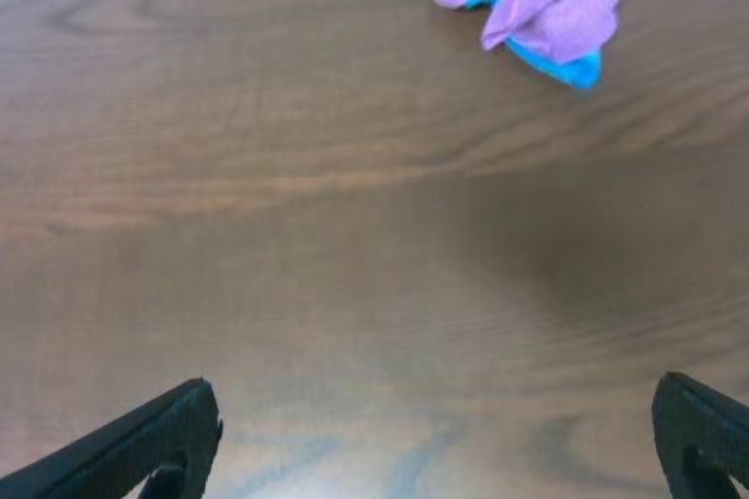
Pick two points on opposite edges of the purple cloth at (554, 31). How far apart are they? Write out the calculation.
Actual span ≈ 10.6 cm
Edges: (484, 31), (615, 31)
Span in pixels = 615 - 484 = 131 px
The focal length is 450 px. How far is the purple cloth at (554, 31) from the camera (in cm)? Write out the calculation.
Depth = focal length × actual span / span in pixels = 450 × 10.6 / 131 = 36.4 cm
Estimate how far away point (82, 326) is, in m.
0.34
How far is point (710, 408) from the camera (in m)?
0.07
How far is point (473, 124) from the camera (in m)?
0.36
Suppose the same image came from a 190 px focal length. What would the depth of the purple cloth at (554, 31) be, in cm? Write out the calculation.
Depth = focal length × actual span / span in pixels = 190 × 10.6 / 131 = 15.4 cm
